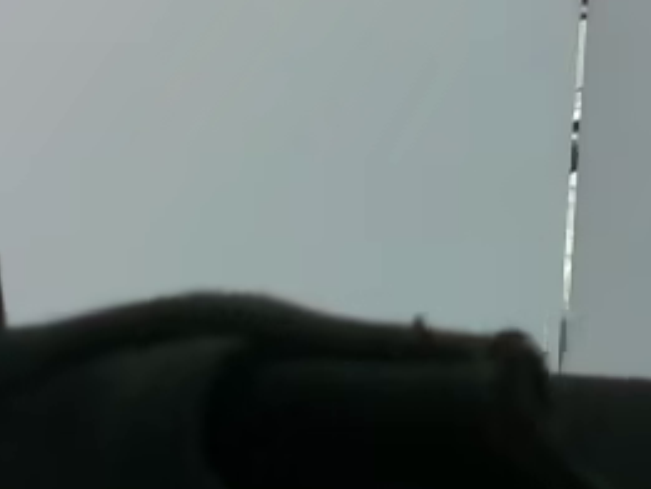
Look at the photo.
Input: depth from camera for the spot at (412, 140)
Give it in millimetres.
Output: Around 815mm.
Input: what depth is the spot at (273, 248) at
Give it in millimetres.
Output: Around 801mm.
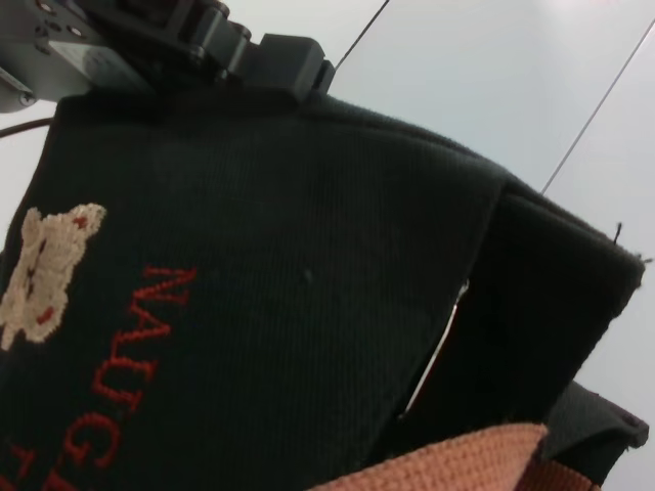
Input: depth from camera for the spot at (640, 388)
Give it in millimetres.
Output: Around 521mm.
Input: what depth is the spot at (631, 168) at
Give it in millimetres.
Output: Around 613mm.
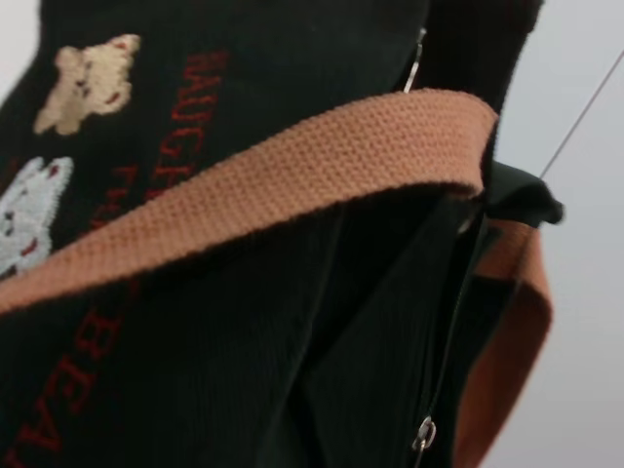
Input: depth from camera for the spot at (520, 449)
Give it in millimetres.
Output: Around 494mm.
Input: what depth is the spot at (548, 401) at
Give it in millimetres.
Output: Around 497mm.
